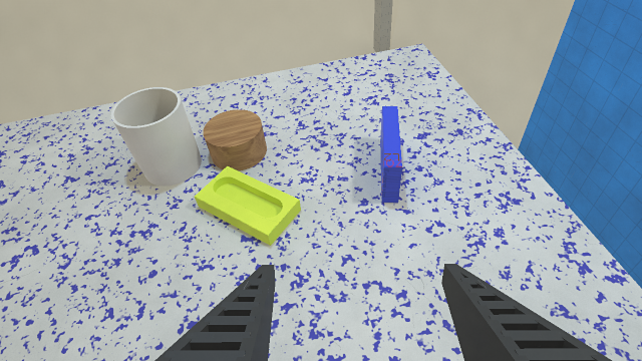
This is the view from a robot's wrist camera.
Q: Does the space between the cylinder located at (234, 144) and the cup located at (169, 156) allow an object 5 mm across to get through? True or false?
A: True.
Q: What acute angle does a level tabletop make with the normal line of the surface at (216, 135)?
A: Around 90°.
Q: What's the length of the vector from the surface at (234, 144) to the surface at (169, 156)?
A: Around 61 mm.
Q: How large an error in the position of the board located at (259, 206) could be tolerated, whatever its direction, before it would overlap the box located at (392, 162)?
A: Around 74 mm.
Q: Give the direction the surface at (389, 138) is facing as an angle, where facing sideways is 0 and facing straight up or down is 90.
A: Around 89°.
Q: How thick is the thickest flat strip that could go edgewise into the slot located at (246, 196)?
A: Around 23 mm.
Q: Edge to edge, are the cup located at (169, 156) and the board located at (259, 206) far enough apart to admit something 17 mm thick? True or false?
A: True.
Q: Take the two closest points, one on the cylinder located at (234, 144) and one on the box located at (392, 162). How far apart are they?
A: Around 119 mm.
